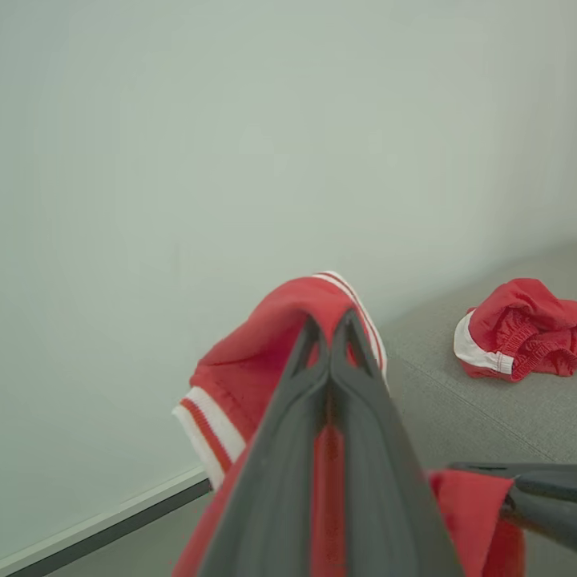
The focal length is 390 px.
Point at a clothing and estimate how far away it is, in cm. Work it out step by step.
Location: (526, 333)
Endpoints: (523, 278), (534, 370)
Span in the image = √((534 - 523)² + (370 - 278)²) = 93 px
True span ≈ 12.6 cm
Distance = focal length × true span / span in the image = 390 × 12.6 / 93 = 52.8 cm
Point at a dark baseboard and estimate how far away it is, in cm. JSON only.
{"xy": [163, 507], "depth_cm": 67.9}
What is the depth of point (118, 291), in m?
0.518
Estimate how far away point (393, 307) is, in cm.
88.2
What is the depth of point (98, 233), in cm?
47.9
